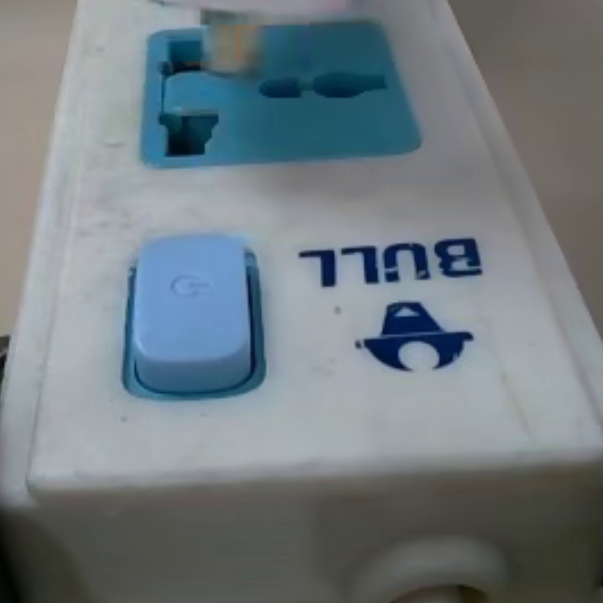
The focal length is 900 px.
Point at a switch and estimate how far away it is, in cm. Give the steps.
Pixel: (187, 292)
Opposite edges: (131, 317), (252, 312)
Size in pixels = sqrt((252 - 131)**2 + (317 - 312)**2) = 121 px
Physical size ~ 1.1 cm
Depth = focal length * physical size / size in pixels = 900 * 1.1 / 121 = 8.2 cm
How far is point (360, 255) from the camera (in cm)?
9.0
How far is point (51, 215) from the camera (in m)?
0.10
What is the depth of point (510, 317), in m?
0.08
